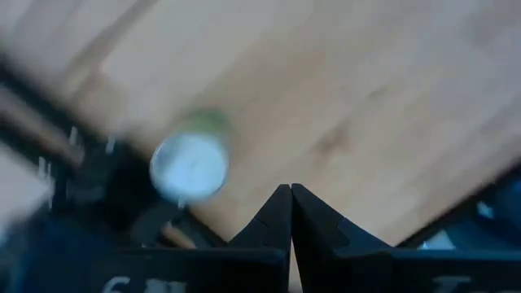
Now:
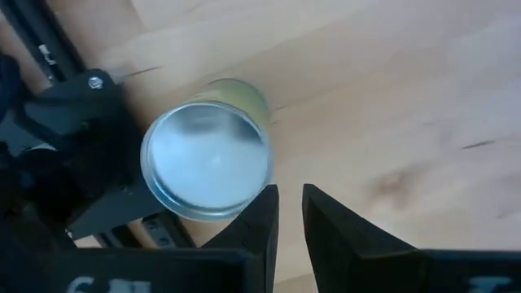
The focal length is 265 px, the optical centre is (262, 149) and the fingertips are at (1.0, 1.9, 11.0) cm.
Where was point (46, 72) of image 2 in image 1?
[78, 151]
